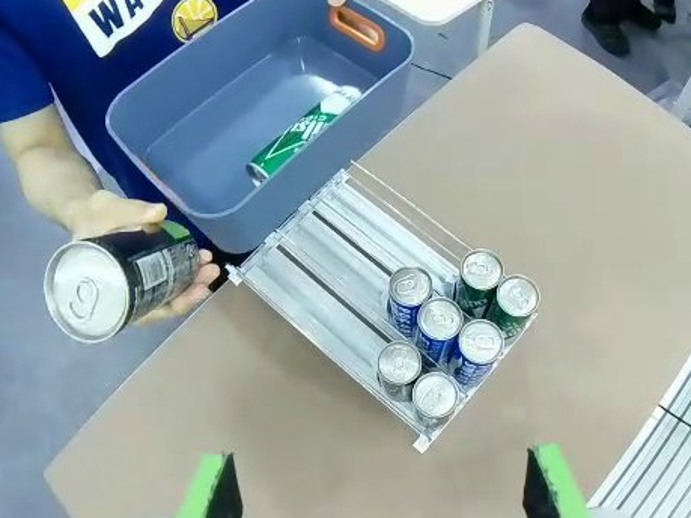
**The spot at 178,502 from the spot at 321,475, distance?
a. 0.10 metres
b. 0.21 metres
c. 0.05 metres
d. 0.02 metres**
b

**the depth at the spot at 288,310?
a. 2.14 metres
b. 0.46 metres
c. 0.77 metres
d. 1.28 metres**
c

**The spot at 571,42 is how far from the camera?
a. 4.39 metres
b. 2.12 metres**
b

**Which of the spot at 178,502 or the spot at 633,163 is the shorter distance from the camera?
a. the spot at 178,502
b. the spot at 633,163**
a

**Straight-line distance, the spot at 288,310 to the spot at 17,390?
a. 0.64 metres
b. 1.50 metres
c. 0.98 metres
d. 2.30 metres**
b

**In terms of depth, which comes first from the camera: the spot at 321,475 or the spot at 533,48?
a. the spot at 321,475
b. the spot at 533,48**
a

